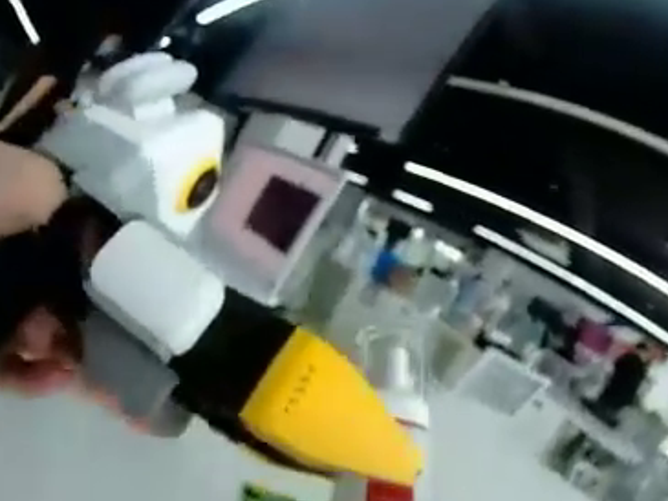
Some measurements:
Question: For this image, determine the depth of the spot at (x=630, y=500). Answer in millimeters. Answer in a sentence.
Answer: Seen from the camera, the spot at (x=630, y=500) lies at a depth of 1276 mm.

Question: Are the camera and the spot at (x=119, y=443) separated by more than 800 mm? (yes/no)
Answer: no

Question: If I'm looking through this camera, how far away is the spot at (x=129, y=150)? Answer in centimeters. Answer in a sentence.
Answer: The camera is separated from the spot at (x=129, y=150) by 11.7 cm.

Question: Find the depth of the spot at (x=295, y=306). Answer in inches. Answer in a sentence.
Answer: The range from the camera to the spot at (x=295, y=306) is 147.0 in.

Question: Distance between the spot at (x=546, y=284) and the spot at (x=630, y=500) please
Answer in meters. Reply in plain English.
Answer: Straight-line distance, the spot at (x=546, y=284) to the spot at (x=630, y=500): 3.183 m.

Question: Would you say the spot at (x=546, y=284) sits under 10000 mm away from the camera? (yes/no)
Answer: yes

